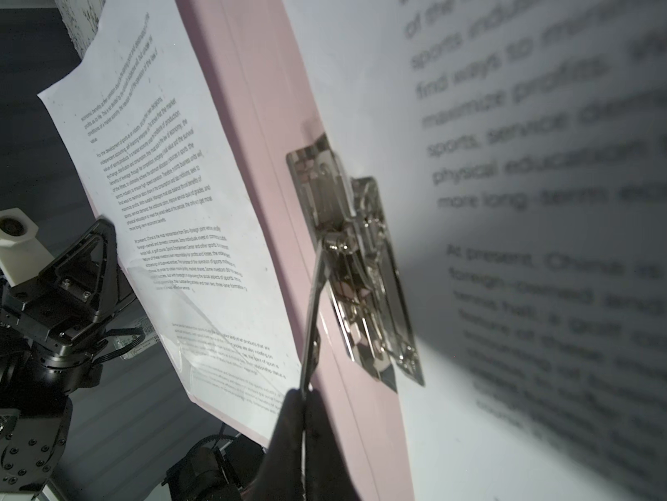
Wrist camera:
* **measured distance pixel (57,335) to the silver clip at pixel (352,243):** 11 inches
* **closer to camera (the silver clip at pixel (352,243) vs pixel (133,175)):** the silver clip at pixel (352,243)
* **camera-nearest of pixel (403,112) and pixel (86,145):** pixel (403,112)
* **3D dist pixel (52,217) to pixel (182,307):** 19 inches
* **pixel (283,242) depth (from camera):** 5 inches
